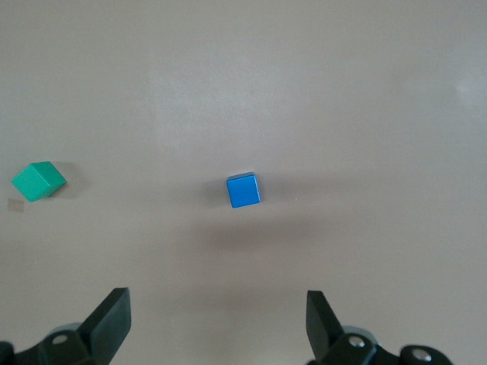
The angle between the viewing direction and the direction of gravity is 9 deg.
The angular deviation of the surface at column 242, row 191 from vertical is 89 deg.
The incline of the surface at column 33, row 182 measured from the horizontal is 1 deg.
